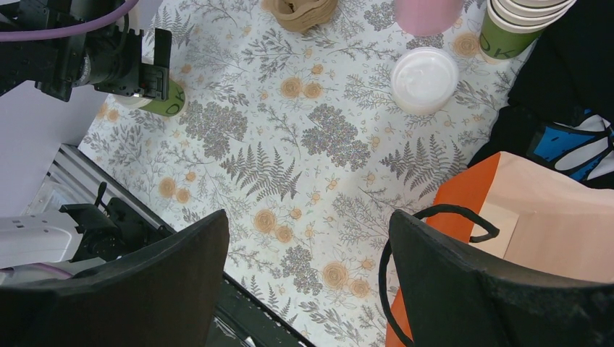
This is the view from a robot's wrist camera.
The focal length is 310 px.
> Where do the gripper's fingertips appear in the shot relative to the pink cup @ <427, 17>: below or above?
Below.
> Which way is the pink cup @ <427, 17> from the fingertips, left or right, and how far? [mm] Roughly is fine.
Right 173 millimetres.
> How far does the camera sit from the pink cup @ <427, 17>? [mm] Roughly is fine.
457 millimetres.
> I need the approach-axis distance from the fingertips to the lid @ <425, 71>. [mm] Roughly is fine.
328 millimetres.
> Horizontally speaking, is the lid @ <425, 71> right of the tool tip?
Yes.
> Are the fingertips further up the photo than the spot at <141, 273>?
Yes.
